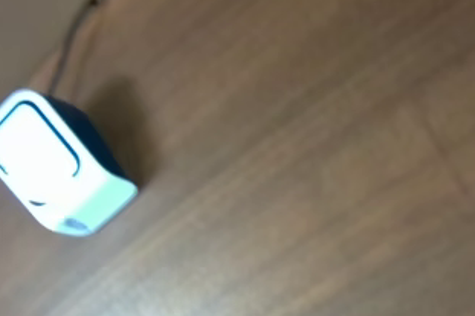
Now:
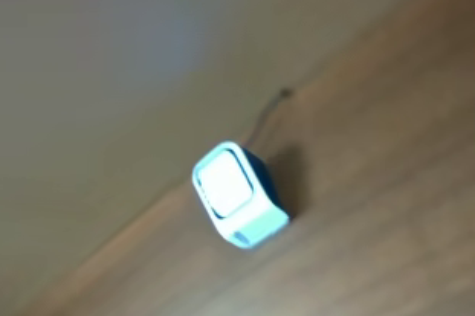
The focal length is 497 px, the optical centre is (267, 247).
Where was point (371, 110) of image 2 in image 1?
[223, 22]
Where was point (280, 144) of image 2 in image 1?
[100, 78]
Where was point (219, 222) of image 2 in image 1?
[37, 210]
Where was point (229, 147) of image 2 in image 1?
[27, 98]
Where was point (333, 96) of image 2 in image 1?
[165, 3]
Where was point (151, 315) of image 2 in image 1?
out of view
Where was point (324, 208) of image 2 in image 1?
[182, 168]
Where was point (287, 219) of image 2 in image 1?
[134, 188]
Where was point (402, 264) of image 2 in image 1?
[302, 235]
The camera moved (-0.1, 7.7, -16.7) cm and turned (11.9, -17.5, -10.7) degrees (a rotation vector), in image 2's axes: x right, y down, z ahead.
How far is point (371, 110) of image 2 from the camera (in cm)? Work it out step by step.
Match in image 1: (223, 22)
Lens distortion: small
Corrected for the turn = (223, 22) rotated by (-11.9, 17.5, 10.7) degrees = (406, 142)
Parallax in x = 406 − 371 = 35 px
Pixels from centre = 406 − 267 = 139 px
Depth = (focal length × move right − pixels from centre × move ahead) ÷ parallax = (497 × (-0.1) − 139 × (-16.7)) ÷ 35 = (-49.7 − (-2321.3)) ÷ 35 = 2271.6 ÷ 35 = 64.9 cm
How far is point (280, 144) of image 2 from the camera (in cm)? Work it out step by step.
Match in image 1: (100, 78)
Lens distortion: small
Corrected for the turn = (100, 78) rotated by (-11.9, 17.5, 10.7) degrees = (283, 180)
Parallax in y = 180 − 144 = 36 px
Pixels from centre = 180 − 247 = -67 px
Depth = (focal length × move down − pixels from centre × move ahead) ÷ parallax = (497 × 7.7 − (-67) × (-16.7)) ÷ 36 = (3826.9 − 1118.9) ÷ 36 = 2708 ÷ 36 = 75.2 cm
